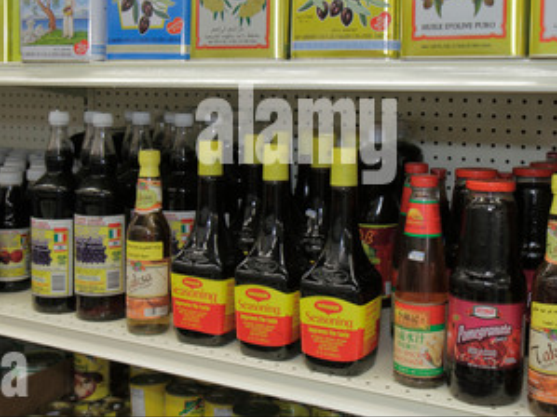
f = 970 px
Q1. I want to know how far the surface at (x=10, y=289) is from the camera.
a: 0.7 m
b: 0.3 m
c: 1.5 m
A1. c: 1.5 m

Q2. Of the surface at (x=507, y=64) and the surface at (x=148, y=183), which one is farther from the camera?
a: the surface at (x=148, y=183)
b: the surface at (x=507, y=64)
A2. a: the surface at (x=148, y=183)

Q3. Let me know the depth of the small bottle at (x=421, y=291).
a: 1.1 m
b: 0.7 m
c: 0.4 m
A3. a: 1.1 m

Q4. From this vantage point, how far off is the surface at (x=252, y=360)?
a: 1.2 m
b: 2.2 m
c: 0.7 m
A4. a: 1.2 m

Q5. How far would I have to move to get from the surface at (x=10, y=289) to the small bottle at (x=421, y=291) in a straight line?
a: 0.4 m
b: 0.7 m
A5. b: 0.7 m

